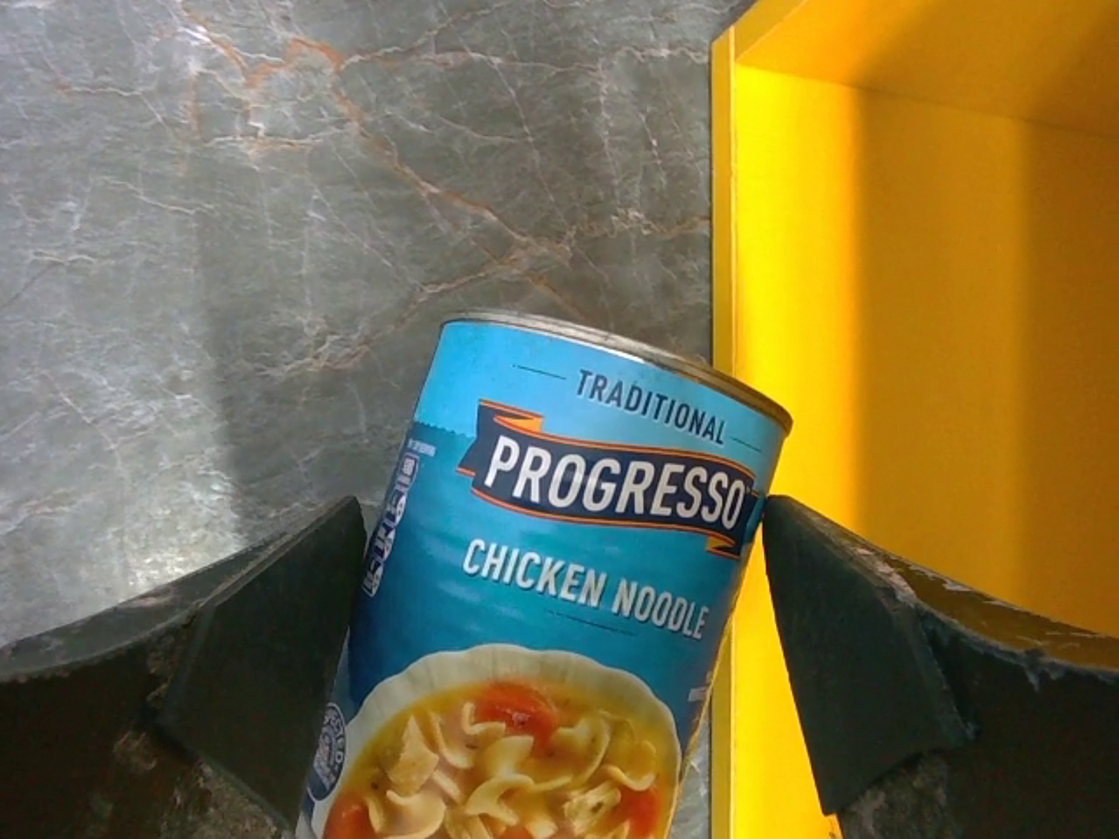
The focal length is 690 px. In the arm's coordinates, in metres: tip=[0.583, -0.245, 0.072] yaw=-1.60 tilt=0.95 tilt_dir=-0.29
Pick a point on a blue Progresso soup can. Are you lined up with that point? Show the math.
Blue Progresso soup can: pixel (562, 540)
Going straight down, the gripper lands at: (559, 506)
Offset right in the picture ≈ -0.012 m
Offset up in the picture ≈ -0.001 m
Picture right, in the arm's axes = (cos(yaw), sin(yaw)) = (cos(-1.60), sin(-1.60)) = (-0.029, -1.000)
Picture up, in the arm's axes = (-sin(yaw), cos(yaw)) = (1.000, -0.029)
Move = offset right * picture right + offset up * picture up = -0.012 * (-0.029, -1.000) + (-0.001) * (1.000, -0.029) = (-0.001, 0.012) m
Goal = tip + move = (0.583, -0.245) + (-0.001, 0.012) = (0.582, -0.233) m
Length of the move = sqrt((-0.001)^2 + 0.012^2) = 0.012 m
Lined up (within 0.02 m)? 0.012 < 0.02, so yes
